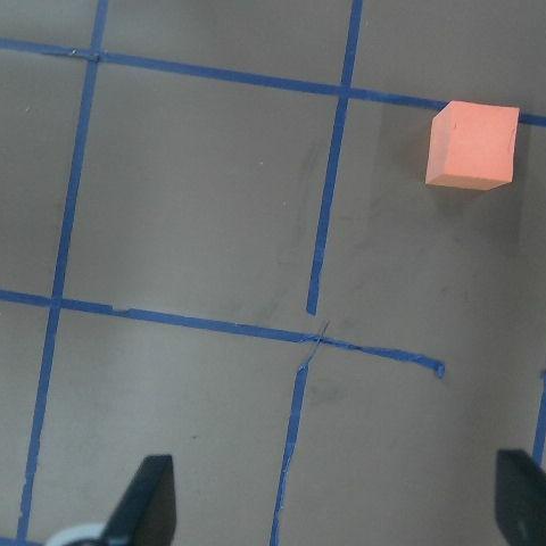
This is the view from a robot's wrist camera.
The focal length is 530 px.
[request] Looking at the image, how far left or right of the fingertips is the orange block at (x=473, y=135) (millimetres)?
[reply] right by 138
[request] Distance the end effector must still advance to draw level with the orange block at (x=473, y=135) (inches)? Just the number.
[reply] 11.9
